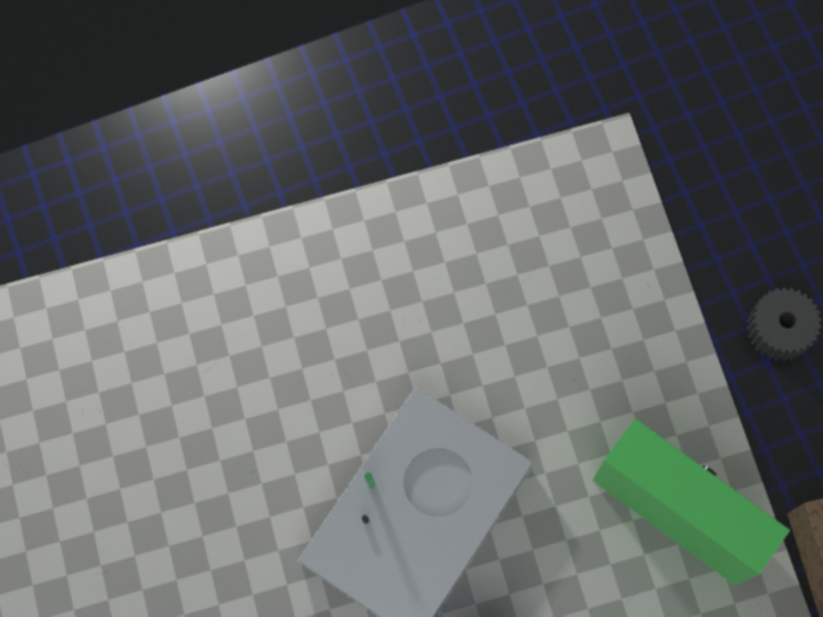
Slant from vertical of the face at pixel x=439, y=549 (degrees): 90
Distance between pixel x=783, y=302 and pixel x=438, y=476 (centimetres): 24.2
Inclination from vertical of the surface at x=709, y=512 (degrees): 90
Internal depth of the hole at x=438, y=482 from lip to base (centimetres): 0.5
